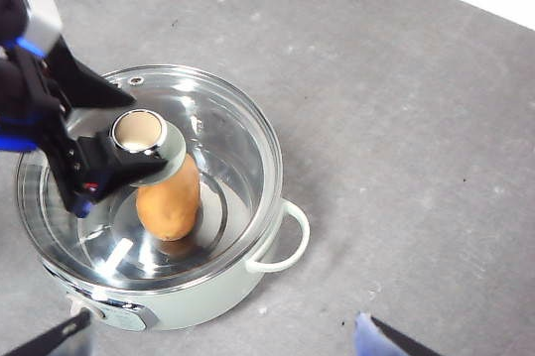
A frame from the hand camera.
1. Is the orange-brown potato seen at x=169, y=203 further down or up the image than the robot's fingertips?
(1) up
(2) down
1
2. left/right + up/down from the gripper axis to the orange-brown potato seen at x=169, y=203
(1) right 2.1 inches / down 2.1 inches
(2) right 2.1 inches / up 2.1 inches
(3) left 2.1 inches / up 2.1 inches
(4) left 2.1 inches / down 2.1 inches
4
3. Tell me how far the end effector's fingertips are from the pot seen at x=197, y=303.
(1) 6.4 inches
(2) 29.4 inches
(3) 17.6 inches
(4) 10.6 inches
4
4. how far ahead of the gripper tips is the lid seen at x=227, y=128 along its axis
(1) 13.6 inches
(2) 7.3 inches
1
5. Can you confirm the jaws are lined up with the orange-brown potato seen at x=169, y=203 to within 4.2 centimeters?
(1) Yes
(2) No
2
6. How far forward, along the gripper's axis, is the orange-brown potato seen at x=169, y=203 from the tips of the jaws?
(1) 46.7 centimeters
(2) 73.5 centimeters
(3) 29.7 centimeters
3
